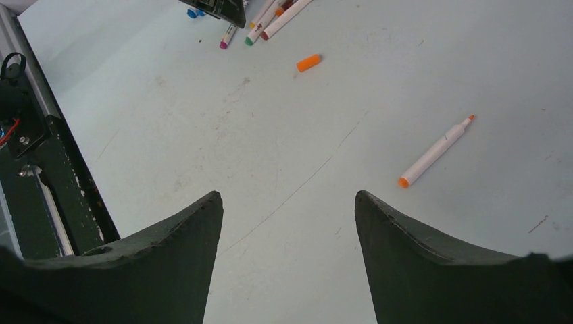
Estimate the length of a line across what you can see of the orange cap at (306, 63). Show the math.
Real size ≈ 3.2 cm
Opposite edges: (298, 68), (320, 57)
Size in the image = √((320 - 298)² + (68 - 57)²) = 25 px
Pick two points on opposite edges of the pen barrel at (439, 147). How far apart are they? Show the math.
Real size ≈ 8.6 cm
Opposite edges: (406, 180), (462, 126)
Size in the image = √((462 - 406)² + (180 - 126)²) = 78 px
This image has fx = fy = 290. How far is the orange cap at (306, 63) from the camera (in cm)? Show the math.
Distance = focal length · real size / size in the image = 290 · 3.2 / 25 = 37.1 cm
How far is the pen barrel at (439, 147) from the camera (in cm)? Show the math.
Distance = focal length · real size / size in the image = 290 · 8.6 / 78 = 32.0 cm
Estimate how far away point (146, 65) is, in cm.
46.8
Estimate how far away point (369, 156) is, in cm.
33.9
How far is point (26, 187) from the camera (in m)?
0.449
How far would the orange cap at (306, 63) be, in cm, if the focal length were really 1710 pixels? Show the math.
Distance = focal length · real size / size in the image = 1710 · 3.2 / 25 = 218.9 cm
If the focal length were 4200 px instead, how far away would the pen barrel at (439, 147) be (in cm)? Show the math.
Distance = focal length · real size / size in the image = 4200 · 8.6 / 78 = 463.1 cm
